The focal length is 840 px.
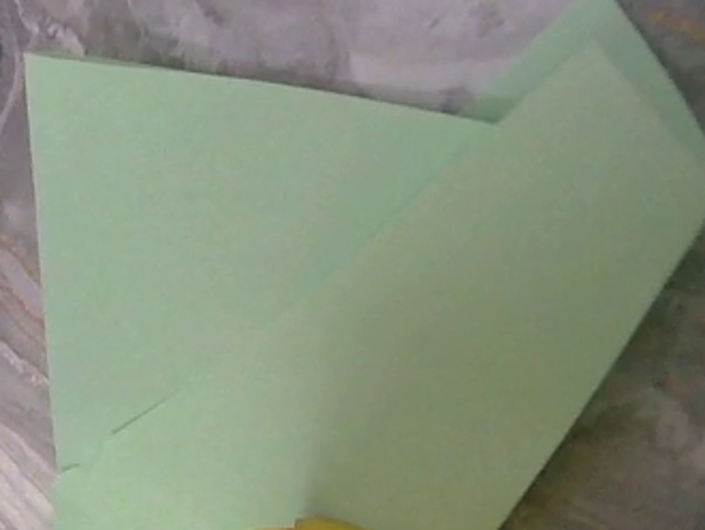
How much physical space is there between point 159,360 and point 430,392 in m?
0.04

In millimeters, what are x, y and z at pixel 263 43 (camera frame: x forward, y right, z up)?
(84, -9, 22)

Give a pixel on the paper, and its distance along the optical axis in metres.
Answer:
(327, 315), 0.082 metres

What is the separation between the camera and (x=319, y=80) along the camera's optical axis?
8.0 centimetres

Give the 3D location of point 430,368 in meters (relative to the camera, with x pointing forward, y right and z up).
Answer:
(0.076, 0.007, -0.009)

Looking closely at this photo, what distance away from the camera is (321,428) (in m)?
0.09

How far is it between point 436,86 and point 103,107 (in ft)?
0.15

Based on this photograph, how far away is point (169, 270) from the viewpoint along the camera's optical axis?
0.10m

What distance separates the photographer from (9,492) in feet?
0.47

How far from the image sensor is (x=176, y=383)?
0.10m

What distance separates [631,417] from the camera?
0.07m

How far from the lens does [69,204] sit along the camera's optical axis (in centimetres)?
10.8

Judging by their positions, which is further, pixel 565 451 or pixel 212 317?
pixel 212 317

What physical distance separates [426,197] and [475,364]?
0.01m

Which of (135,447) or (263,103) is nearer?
(263,103)

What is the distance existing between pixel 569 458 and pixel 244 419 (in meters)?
0.04

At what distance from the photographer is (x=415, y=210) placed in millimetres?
73

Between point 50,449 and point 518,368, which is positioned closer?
point 518,368
